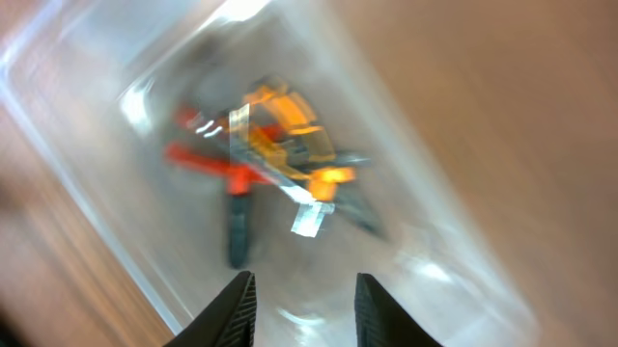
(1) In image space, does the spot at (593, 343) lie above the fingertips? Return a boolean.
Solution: false
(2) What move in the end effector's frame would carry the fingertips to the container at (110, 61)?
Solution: left: 185 mm, up: 45 mm, forward: 234 mm
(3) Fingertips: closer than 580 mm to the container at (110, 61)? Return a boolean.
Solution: true
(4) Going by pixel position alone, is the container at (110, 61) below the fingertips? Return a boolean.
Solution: false
